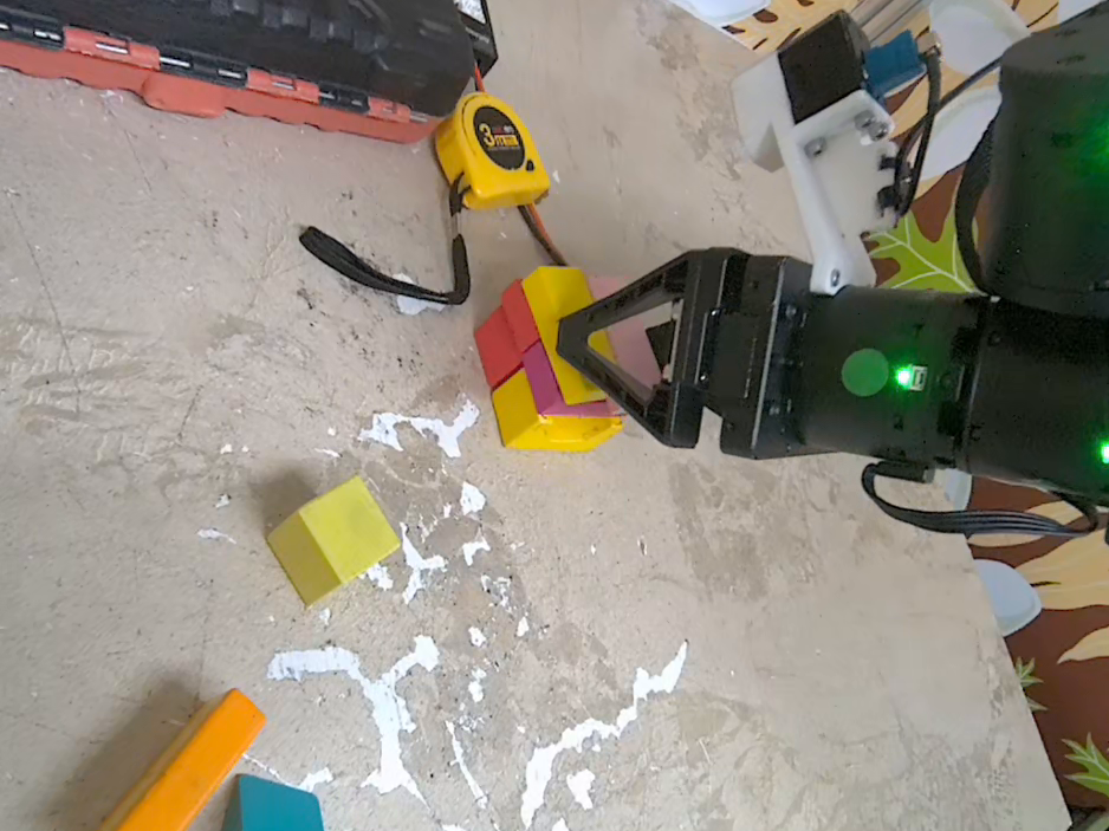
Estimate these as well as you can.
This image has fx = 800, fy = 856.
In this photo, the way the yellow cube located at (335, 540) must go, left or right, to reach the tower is right.
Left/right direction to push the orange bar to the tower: right.
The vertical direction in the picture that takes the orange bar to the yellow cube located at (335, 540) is up.
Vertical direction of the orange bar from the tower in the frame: down
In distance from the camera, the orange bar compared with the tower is closer.
